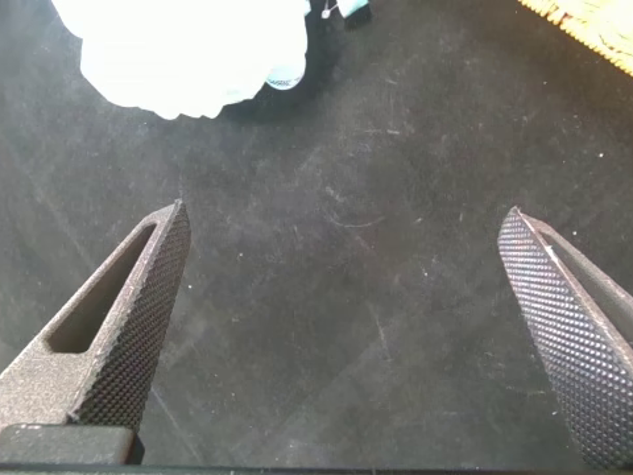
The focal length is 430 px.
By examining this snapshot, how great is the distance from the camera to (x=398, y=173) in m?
0.247

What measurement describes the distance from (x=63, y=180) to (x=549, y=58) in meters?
0.343

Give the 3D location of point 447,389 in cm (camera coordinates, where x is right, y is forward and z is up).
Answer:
(7.2, 23.4, -8.4)

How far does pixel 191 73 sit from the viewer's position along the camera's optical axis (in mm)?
222

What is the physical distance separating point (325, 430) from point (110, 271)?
0.647ft

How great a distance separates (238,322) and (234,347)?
0.017m

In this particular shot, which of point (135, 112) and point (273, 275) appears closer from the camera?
point (273, 275)

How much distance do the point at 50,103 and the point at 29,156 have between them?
4.7 centimetres

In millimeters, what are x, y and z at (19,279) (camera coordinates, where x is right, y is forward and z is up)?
(-247, 349, -34)

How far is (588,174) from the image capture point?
21.5cm

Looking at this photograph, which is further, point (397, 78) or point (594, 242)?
point (397, 78)

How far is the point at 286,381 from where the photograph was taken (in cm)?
26.6

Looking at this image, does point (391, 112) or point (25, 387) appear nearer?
point (25, 387)

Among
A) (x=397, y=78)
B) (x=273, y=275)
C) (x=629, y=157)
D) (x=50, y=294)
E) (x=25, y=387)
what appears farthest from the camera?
(x=50, y=294)

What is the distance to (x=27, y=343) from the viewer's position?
0.343 meters

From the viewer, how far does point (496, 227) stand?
0.228m

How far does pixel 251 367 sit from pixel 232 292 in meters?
0.050

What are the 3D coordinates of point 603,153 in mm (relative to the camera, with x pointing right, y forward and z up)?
(143, 213, 42)

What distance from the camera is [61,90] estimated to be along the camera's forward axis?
1.110ft

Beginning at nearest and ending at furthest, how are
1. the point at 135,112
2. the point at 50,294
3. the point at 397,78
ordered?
the point at 397,78, the point at 135,112, the point at 50,294

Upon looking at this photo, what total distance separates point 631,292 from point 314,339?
0.167 m

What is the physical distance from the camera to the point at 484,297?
0.752 feet

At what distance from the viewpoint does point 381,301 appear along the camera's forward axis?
9.76 inches
